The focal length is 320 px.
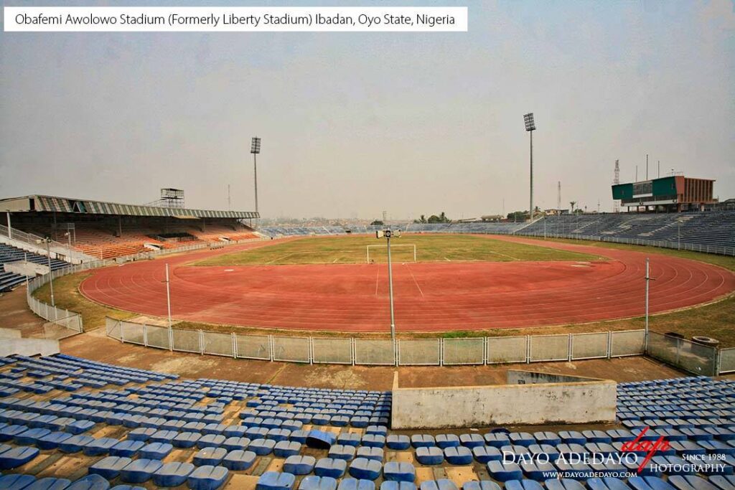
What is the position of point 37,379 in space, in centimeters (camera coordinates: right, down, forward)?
(-1105, 450, 1070)

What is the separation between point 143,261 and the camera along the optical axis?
51.0 meters

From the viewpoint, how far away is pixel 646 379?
12398 millimetres

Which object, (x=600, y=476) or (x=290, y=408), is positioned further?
(x=290, y=408)

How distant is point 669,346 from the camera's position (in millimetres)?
13180

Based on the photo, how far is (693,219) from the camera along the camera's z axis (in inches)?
2351

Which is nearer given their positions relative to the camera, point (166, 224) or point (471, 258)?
point (471, 258)

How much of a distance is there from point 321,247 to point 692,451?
66.4 m

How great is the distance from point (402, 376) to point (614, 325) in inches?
562

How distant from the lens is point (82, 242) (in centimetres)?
5219

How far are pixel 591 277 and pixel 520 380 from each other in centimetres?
2637

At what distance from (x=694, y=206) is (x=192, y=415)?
332ft

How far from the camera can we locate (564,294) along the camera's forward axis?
1009 inches

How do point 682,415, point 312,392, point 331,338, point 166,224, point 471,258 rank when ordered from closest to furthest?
point 682,415, point 312,392, point 331,338, point 471,258, point 166,224

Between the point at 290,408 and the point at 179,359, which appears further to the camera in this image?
the point at 179,359

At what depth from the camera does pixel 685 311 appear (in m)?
20.9

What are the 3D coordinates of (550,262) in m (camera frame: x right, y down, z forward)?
(24.07, 2.26, 41.94)

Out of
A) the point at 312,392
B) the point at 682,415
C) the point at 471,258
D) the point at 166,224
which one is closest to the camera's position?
the point at 682,415

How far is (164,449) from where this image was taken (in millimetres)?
6559

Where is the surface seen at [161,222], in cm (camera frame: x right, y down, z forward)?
(-4955, -553, 7700)

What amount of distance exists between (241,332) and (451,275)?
2312 centimetres

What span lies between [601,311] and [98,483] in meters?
25.8

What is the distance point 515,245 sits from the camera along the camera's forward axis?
66.8m
